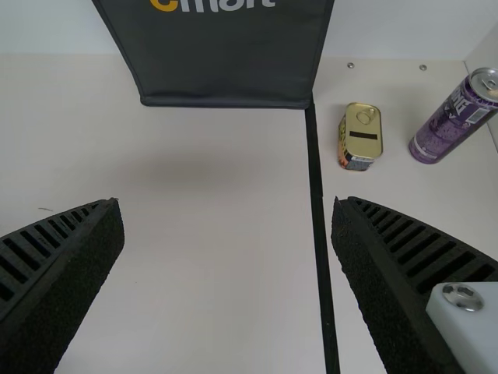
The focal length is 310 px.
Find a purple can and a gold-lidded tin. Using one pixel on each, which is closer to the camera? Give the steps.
Purple can: pixel (471, 105), depth ≈ 37.4 cm
Gold-lidded tin: pixel (360, 128), depth ≈ 46.7 cm
Depths: 37.4 < 46.7
Closer to the camera: purple can
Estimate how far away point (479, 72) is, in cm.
37.5
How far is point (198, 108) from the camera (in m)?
0.535
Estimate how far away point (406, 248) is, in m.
0.082
